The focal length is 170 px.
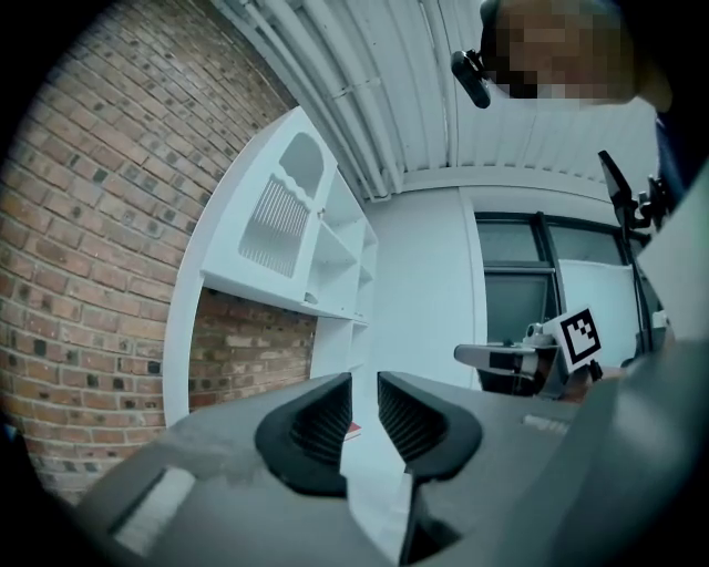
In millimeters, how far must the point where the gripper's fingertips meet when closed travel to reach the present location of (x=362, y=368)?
1042

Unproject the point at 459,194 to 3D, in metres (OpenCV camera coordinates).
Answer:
(1.036, -0.951, 1.438)

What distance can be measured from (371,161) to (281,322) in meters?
1.337

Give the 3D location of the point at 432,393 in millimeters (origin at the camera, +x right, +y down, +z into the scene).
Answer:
(35, 51, 68)

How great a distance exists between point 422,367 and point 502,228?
1646mm

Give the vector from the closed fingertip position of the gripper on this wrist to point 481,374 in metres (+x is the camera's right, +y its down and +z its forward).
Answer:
(0.146, 0.057, 0.058)

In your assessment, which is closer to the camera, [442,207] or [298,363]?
[298,363]

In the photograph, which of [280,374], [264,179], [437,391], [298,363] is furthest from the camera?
[298,363]

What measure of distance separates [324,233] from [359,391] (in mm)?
972

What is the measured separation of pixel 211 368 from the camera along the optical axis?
1.519 feet

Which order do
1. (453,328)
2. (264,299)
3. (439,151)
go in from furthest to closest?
(439,151) > (453,328) > (264,299)

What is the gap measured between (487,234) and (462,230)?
439 millimetres

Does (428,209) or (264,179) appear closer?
(264,179)

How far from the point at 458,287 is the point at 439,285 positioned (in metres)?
0.153

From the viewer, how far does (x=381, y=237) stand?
62.04 inches

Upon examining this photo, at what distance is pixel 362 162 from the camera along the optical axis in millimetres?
1310

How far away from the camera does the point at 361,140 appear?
0.982 metres

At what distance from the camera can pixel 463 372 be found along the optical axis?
3.400 feet

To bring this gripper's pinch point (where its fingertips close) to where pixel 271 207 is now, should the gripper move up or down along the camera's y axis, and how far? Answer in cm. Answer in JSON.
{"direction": "up", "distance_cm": 26.5}

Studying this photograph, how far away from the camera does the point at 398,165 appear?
1461 mm

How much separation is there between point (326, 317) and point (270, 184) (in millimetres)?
696

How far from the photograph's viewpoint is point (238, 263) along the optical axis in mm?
314

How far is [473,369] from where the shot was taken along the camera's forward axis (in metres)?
1.017

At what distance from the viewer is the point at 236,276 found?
310 millimetres

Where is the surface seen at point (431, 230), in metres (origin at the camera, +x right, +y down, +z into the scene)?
(0.674, -0.515, 1.425)

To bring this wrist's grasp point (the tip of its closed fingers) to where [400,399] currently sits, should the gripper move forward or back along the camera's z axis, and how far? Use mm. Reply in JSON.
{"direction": "back", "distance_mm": 33}

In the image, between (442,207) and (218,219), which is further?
(442,207)
